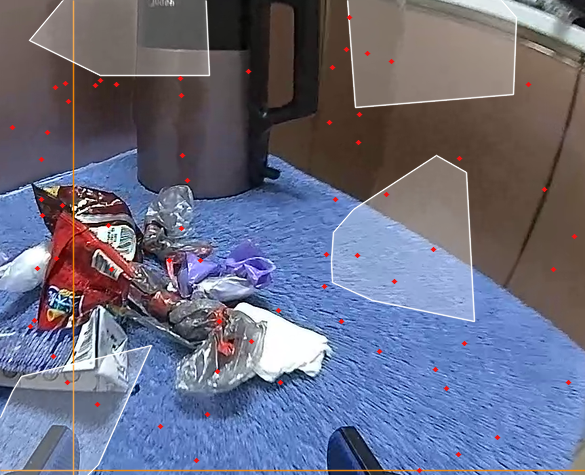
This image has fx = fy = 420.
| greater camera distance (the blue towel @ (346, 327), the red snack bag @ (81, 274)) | The blue towel |
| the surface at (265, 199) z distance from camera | 449 mm |
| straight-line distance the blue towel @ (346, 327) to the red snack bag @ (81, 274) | 186 mm |
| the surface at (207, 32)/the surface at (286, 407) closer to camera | The surface at (286, 407) |
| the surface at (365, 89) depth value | 946 mm |
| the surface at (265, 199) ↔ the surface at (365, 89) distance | 626 mm |
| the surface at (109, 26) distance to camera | 448 mm |
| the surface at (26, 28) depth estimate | 366 mm |
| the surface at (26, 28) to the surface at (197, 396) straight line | 442 mm |
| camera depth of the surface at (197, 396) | 228 mm |
